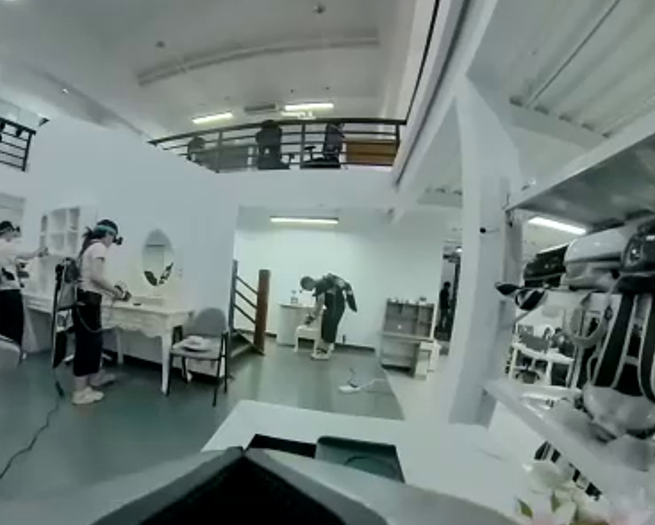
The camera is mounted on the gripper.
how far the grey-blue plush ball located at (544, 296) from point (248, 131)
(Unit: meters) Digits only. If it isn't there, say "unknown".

unknown

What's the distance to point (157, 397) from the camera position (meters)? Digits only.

1.80

